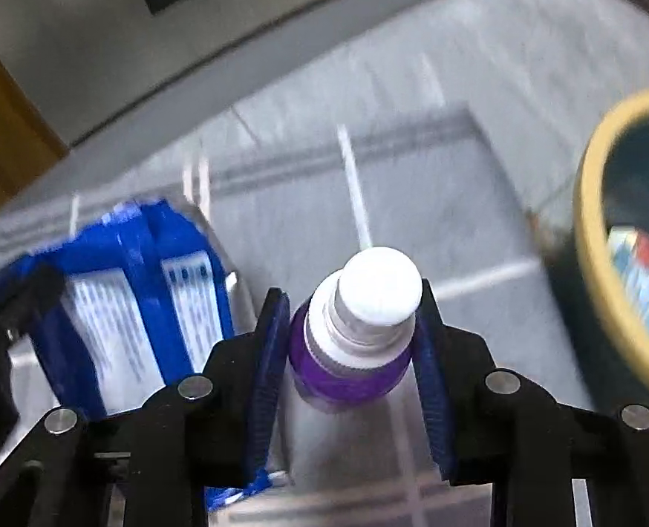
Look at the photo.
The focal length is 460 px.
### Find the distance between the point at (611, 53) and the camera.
62.5 cm.

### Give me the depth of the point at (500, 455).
7.0 cm.

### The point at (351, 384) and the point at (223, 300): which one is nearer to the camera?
The point at (351, 384).

